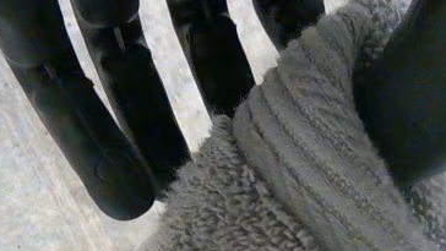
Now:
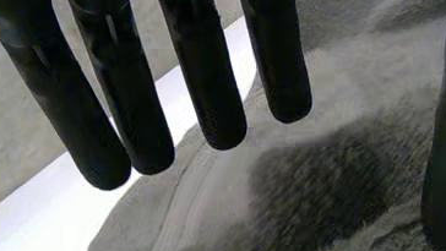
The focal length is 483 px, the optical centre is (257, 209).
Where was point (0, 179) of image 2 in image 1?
out of view
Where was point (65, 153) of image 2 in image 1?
out of view
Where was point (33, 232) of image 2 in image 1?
out of view
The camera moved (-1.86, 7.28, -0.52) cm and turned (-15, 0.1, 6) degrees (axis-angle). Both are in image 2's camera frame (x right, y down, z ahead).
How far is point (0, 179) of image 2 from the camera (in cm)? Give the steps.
Same point in image 1: out of view, so can't triangulate
Depth ≈ 61.4 cm
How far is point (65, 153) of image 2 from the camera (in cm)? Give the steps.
Same point in image 1: out of view, so can't triangulate
Depth ≈ 63.8 cm
